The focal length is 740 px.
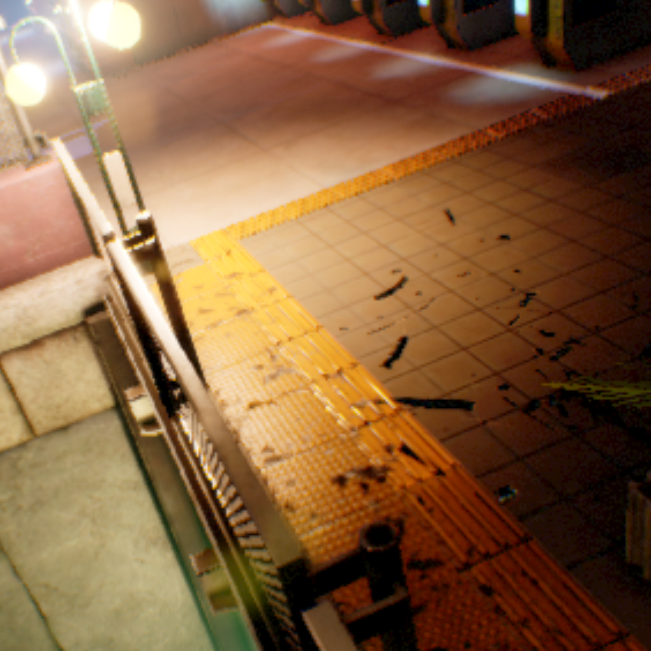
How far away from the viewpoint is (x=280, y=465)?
3.78 metres

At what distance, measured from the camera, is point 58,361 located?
6.39m

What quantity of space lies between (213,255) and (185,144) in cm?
325

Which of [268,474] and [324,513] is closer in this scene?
[324,513]

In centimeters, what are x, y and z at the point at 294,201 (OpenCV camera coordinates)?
(-32, -108, 656)

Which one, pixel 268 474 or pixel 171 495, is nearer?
pixel 268 474

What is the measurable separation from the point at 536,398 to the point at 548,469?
19.8 inches

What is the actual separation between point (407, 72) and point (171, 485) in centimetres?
558

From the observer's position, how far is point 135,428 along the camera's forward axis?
22.0ft

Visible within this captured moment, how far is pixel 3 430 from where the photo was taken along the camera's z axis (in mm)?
6430

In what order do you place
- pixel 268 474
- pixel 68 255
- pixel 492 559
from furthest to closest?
pixel 68 255 → pixel 268 474 → pixel 492 559

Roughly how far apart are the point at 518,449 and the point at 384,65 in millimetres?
7129

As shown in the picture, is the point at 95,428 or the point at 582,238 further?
the point at 95,428

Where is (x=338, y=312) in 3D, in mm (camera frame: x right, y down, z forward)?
(44, -78, 4931)

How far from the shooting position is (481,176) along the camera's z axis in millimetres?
6289

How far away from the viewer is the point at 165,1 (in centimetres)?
1309

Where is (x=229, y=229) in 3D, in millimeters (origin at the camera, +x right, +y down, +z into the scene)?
(-862, -824, 6357)

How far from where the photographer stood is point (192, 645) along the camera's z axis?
8763 mm

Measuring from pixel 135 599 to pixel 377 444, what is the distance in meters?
5.50

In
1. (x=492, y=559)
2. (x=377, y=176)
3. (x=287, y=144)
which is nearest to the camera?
(x=492, y=559)

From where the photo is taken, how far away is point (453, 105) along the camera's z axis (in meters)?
7.87

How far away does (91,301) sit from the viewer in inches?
241

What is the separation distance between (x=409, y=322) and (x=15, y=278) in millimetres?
3511
